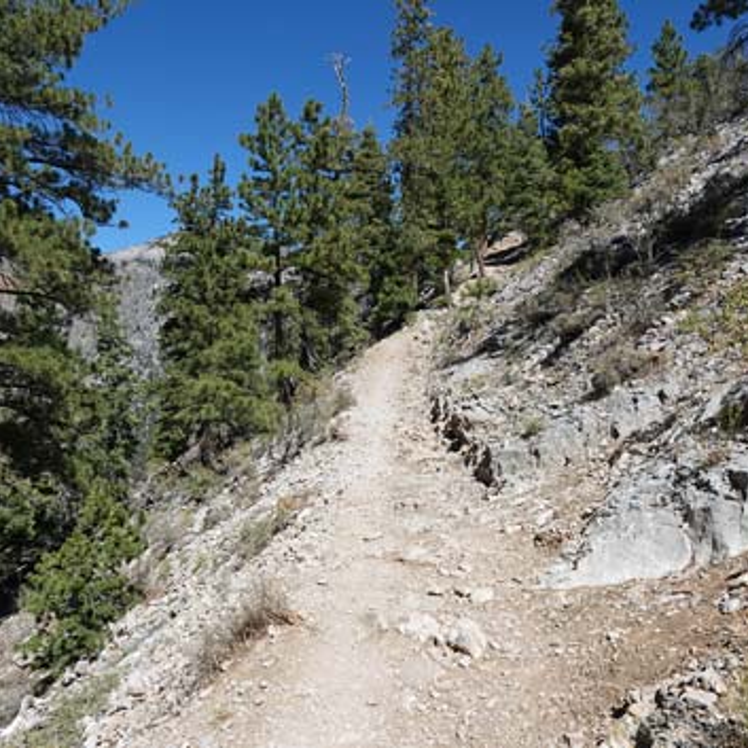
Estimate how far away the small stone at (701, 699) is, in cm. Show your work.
Opposite edges: (681, 695), (717, 702)
Physical size ~ 21.4 cm
Apparent size = sqrt((717 - 681)**2 + (702 - 695)**2) = 37 px
Focal length ~ 650 px
Distance = focal length * physical size / apparent size = 650 * 21.4 / 37 = 375.9 cm
